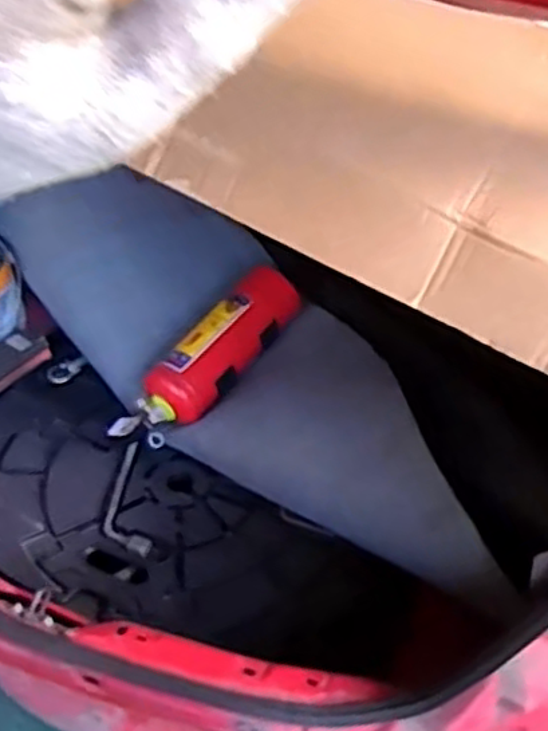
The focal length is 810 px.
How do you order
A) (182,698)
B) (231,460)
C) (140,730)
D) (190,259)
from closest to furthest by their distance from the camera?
(182,698) → (140,730) → (231,460) → (190,259)

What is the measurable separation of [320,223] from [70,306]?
2.498 ft

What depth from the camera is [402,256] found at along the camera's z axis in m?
0.83

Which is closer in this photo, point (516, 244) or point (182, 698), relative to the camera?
point (516, 244)

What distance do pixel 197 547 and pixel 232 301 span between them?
41.1 centimetres

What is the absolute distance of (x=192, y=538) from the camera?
4.240 feet

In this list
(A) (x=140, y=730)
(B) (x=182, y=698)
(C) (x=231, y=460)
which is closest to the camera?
(B) (x=182, y=698)

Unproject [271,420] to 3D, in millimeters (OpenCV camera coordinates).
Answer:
(-3, 83, 1216)

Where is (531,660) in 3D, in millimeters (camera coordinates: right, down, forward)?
(264, 303, 813)

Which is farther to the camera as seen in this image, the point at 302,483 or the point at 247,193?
the point at 302,483

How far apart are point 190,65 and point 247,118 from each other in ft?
2.15

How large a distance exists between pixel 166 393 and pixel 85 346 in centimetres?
26.4

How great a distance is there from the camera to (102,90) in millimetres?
212

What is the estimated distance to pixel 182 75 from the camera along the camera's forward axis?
8.40 inches

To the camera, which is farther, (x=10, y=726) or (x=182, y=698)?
(x=10, y=726)

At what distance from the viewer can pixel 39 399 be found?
1.46m

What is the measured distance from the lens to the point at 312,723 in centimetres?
85.8

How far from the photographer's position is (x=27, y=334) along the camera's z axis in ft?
5.01

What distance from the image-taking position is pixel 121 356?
1.49 meters

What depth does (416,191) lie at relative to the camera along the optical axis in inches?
32.20

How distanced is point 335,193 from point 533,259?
21.0 cm

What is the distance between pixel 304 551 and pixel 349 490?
0.477 ft

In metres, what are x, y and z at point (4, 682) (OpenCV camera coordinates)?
(-0.378, 0.446, 1.157)
